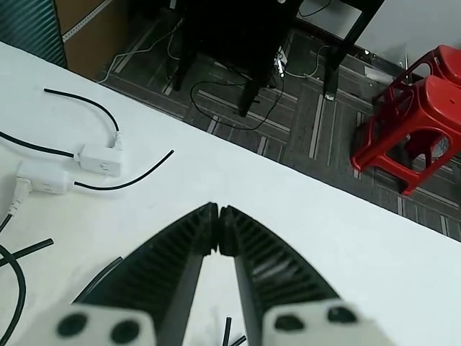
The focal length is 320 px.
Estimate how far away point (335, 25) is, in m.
1.992
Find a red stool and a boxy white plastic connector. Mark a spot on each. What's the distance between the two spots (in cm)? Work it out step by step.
Red stool: pixel (426, 114), depth ≈ 136.1 cm
Boxy white plastic connector: pixel (101, 160), depth ≈ 37.9 cm
Offset in the image plane ≈ 97.4 cm
Depth offset = 136.1 - 37.9 = 98.2 cm
Straight-line distance = √(offset in the image plane² + depth offset²) = √(97.4² + 98.2²) = 138.3 cm
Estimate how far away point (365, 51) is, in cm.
210.1
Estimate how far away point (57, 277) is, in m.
0.328
